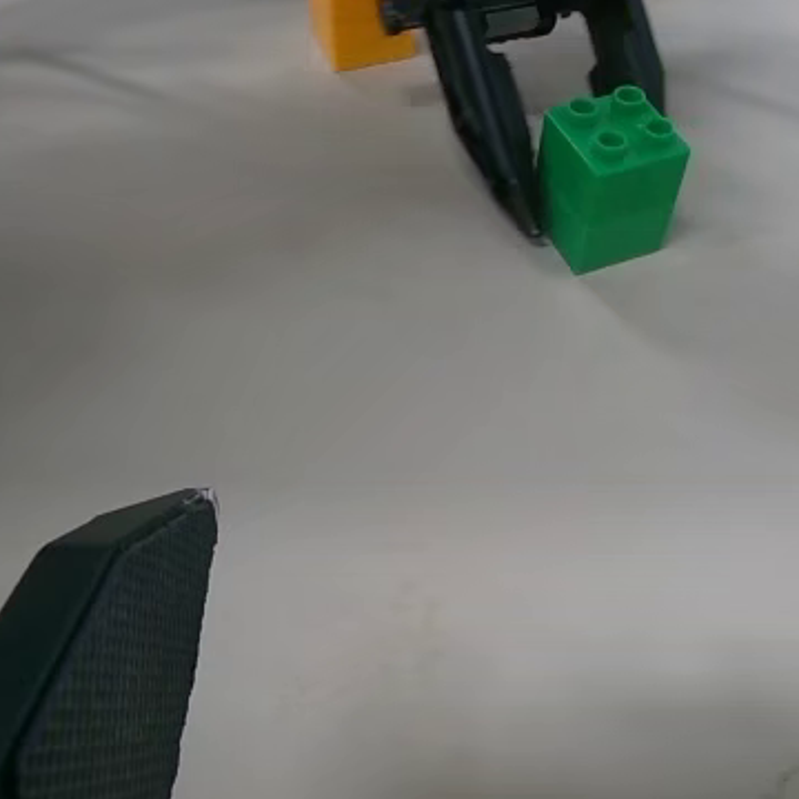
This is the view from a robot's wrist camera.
Q1. Ignore everything else; how wide is the green cube, in centimetres?
A1. Somewhere near 4.1 centimeters.

